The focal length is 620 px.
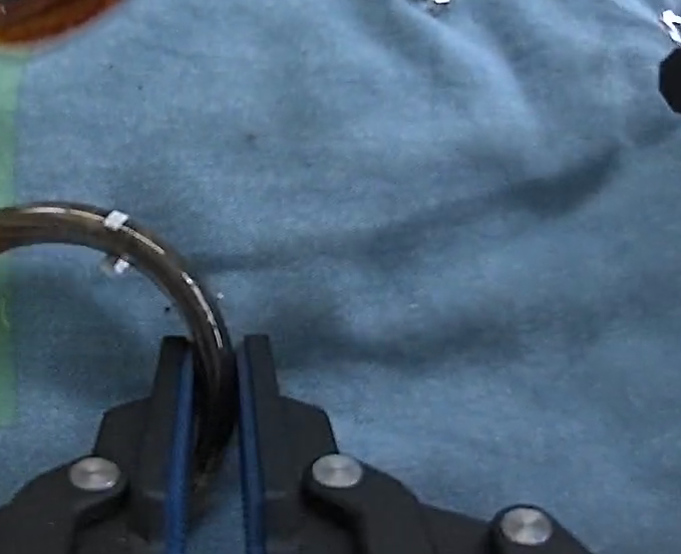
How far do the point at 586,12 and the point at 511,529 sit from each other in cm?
15.4

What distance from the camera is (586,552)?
69 mm

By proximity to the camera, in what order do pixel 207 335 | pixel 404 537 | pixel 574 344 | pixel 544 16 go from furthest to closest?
pixel 544 16 > pixel 574 344 > pixel 207 335 > pixel 404 537

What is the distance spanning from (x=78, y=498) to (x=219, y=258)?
0.219 feet

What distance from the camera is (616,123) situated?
155 millimetres

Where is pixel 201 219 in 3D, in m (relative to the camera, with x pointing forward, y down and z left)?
(0.130, -0.012, 0.030)

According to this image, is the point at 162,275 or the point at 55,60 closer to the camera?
the point at 162,275

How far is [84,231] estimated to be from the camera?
11.3cm

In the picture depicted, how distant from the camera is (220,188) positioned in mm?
133

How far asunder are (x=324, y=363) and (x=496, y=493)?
4.6cm

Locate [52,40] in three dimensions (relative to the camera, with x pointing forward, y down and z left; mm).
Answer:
(137, -60, 73)

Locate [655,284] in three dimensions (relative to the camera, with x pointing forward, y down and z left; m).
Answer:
(0.140, 0.004, -0.079)

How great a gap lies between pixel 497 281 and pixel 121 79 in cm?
10.1

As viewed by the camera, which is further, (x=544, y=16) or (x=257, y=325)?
(x=544, y=16)

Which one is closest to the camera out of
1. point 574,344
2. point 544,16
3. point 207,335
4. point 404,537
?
point 404,537

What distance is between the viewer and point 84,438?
0.112 m

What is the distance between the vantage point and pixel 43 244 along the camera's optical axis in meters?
0.123

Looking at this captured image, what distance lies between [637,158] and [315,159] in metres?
0.089

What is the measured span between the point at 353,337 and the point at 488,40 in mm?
90

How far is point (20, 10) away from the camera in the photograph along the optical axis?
134 millimetres

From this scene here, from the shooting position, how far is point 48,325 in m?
0.118

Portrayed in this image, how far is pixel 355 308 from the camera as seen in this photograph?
12.9cm

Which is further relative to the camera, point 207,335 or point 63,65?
point 63,65
